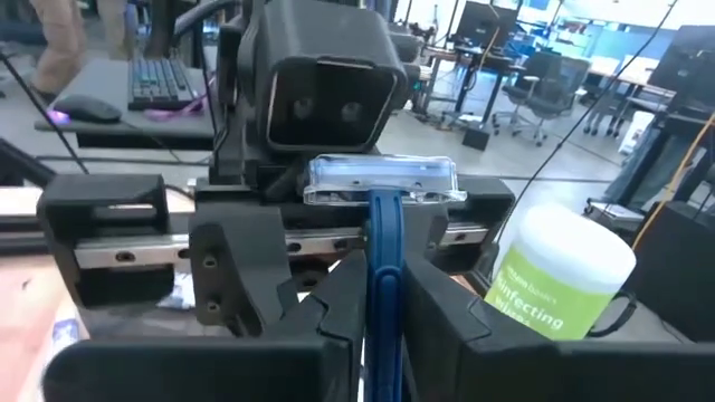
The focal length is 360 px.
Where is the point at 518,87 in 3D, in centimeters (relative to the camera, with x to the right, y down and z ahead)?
(208.2, -146.5, 458.1)

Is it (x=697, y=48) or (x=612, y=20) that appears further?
(x=612, y=20)

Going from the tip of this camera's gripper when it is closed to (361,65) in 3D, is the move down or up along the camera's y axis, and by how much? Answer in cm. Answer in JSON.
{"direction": "up", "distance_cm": 6.5}

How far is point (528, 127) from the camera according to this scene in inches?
191.16

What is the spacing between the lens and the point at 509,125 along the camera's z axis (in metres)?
4.76

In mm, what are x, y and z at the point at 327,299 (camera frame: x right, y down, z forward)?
(-6, 19, 73)

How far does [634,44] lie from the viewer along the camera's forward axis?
173.74 inches

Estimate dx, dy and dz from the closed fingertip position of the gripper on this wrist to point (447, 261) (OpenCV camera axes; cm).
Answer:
(3.7, 1.2, 7.9)

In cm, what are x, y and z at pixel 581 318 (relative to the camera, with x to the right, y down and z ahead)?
(22.3, 11.4, 35.3)

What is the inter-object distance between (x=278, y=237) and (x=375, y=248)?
0.05 m

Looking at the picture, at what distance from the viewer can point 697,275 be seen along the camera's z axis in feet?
6.15

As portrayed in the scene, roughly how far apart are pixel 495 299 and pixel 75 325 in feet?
1.51

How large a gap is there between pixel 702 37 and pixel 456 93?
2660 mm

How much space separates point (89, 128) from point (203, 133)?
20.9 cm

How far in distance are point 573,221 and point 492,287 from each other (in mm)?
111

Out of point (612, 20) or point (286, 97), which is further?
point (612, 20)

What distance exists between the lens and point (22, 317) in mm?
403

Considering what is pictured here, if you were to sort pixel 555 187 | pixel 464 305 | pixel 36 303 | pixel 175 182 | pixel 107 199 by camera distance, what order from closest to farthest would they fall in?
1. pixel 464 305
2. pixel 107 199
3. pixel 36 303
4. pixel 175 182
5. pixel 555 187

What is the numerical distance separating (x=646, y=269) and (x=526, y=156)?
242.5 cm

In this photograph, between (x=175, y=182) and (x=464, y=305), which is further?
(x=175, y=182)

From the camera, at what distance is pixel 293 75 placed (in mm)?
118

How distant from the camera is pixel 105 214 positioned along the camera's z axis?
0.413 ft

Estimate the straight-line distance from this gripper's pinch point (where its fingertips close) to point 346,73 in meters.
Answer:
0.07

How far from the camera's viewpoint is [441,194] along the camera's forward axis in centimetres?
13.4

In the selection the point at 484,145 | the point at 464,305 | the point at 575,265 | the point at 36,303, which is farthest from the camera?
the point at 484,145

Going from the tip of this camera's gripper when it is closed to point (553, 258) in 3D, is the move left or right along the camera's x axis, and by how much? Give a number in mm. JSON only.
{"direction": "right", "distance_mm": 178}

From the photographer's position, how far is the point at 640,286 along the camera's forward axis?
6.985ft
